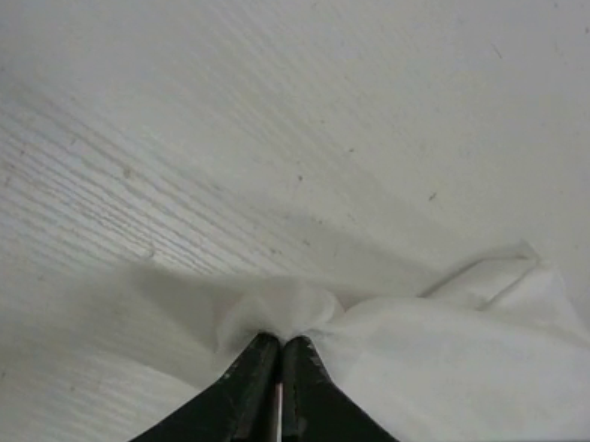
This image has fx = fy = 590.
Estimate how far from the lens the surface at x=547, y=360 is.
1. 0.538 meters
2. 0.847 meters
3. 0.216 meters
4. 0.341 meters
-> 4
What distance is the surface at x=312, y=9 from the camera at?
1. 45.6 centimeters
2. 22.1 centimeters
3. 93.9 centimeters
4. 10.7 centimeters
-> 2
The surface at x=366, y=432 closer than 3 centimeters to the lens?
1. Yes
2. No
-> 2
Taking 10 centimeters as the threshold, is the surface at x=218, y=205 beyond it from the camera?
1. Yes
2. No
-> 1
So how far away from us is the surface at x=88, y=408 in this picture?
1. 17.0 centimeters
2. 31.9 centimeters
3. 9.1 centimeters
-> 1
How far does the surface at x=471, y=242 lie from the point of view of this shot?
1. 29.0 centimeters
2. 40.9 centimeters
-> 1
